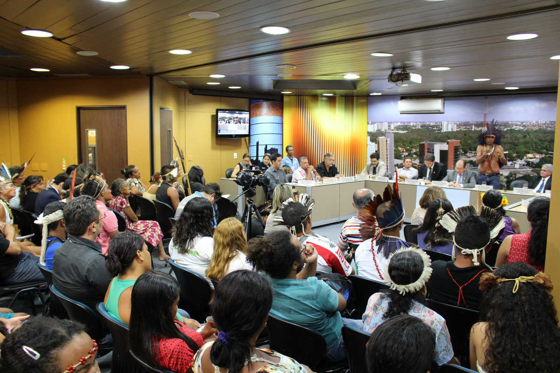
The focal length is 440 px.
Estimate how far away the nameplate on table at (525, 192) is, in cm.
700.0
